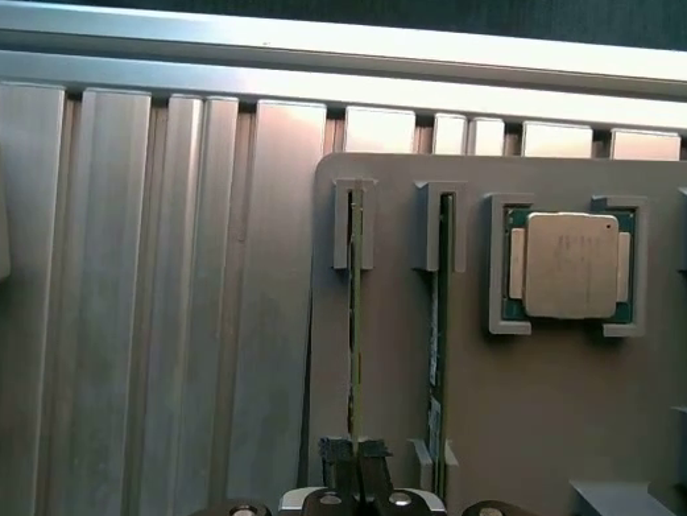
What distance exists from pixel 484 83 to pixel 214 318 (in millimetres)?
162

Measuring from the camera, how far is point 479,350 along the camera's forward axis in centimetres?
22.5

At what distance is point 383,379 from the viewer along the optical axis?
225 millimetres

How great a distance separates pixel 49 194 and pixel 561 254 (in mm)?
224

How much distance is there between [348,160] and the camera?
226mm

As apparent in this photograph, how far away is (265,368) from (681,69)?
0.231 m

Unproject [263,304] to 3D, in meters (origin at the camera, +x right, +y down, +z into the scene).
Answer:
(-0.036, 0.021, 0.232)

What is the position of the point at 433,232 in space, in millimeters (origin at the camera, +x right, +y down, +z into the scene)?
(35, -10, 203)

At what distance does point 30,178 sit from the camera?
0.754 feet

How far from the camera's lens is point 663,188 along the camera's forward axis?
0.748ft

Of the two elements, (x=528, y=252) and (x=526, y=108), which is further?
(x=526, y=108)

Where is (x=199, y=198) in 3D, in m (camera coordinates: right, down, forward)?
(-0.065, -0.027, 0.233)

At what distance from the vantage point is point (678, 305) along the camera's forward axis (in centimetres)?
22.8

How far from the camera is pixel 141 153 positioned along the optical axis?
0.761 feet

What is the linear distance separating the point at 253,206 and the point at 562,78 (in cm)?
15.1

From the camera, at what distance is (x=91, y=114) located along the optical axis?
23.0cm

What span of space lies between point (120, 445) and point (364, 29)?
218 mm

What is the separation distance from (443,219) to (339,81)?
82 millimetres

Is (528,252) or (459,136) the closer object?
(528,252)

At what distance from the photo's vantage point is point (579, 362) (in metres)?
0.226
